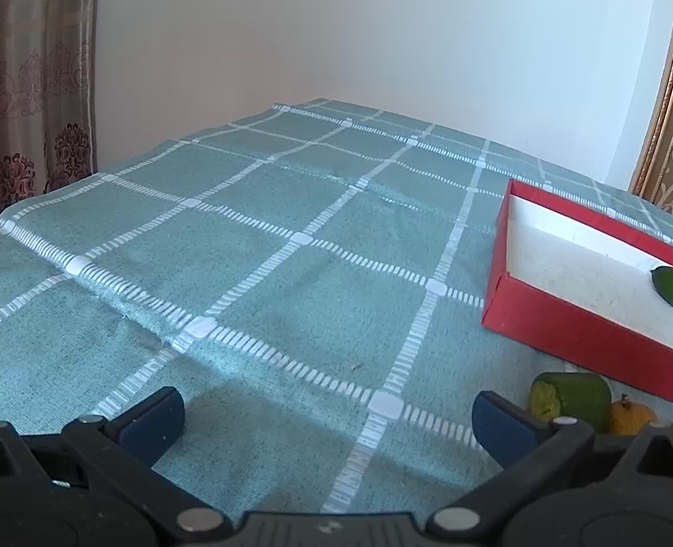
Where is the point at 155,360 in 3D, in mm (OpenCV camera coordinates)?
(-74, 35, 166)

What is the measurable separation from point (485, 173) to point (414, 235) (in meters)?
0.230

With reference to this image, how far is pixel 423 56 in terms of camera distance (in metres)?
0.763

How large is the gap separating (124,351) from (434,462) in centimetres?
13.2

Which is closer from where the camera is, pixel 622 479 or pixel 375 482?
pixel 622 479

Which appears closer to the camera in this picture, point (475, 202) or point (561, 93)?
point (475, 202)

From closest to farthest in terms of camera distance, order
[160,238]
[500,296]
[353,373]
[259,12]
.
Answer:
[353,373] < [500,296] < [160,238] < [259,12]

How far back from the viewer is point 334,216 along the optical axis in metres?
0.306

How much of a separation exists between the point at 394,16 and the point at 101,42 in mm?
635

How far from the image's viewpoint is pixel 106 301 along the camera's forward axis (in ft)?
0.632

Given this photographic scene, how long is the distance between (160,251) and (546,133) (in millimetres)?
828

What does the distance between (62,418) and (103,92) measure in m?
0.948

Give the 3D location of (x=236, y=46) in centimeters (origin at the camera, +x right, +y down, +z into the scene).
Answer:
(-19.9, -46.0, 78.2)

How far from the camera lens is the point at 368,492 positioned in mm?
134

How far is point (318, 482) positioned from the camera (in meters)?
0.135

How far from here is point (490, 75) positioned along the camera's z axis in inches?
30.03

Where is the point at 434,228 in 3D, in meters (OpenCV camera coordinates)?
(0.073, -0.034, 0.321)

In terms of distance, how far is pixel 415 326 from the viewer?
0.218 metres

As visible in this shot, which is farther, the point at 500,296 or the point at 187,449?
the point at 500,296

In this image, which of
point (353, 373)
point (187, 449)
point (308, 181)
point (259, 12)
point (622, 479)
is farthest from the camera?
point (259, 12)

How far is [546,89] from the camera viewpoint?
757 millimetres

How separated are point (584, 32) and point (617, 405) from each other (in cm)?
84.3

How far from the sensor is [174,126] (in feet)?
2.872
